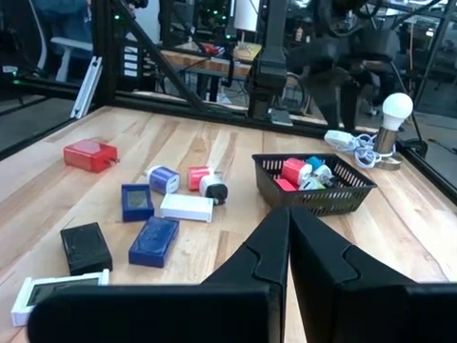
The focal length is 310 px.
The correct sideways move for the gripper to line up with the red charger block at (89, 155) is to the left.
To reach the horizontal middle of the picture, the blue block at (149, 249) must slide right.
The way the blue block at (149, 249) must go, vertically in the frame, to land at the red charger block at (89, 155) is up.
